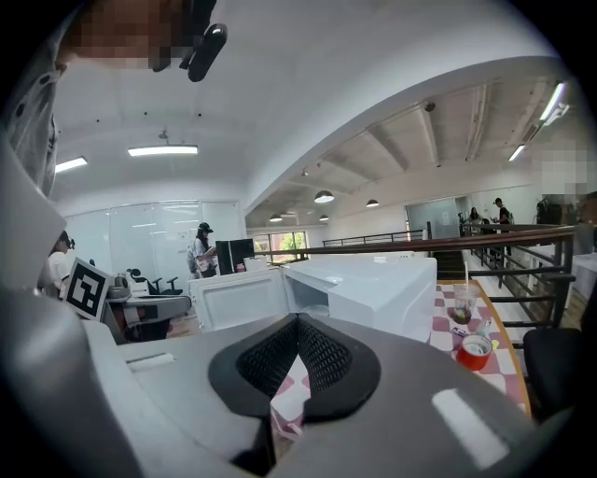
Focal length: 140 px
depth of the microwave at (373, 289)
Looks like 20 cm.
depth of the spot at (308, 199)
Looks like 603 cm.
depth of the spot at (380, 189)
Looks like 520 cm.
